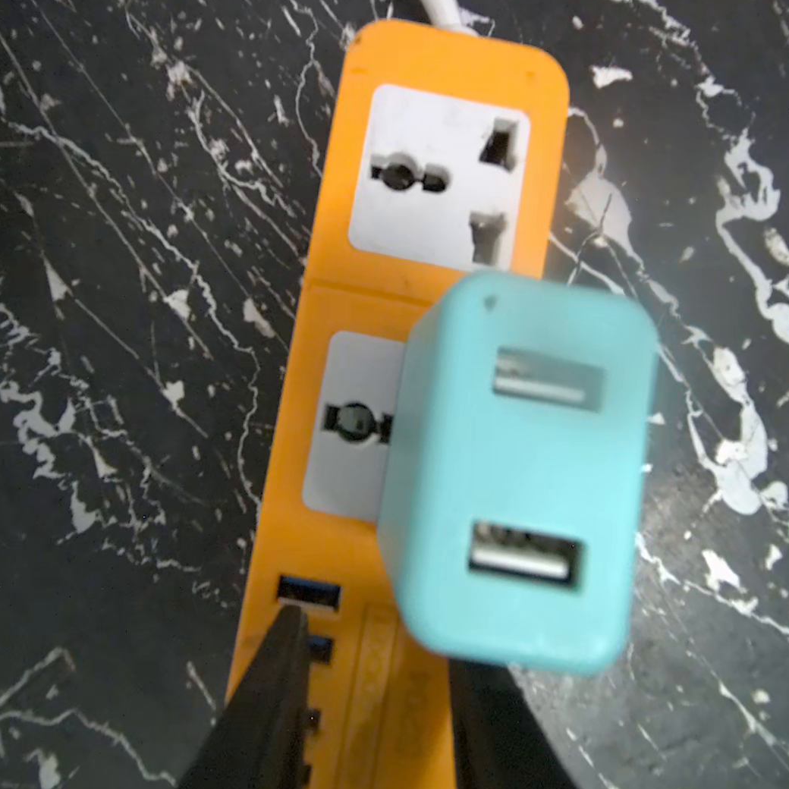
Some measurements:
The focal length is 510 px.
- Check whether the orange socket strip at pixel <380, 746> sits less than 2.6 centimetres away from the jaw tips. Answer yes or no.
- Yes
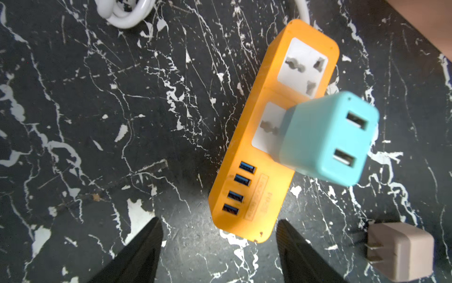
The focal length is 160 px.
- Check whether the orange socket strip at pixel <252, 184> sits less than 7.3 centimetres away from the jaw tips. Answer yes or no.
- Yes
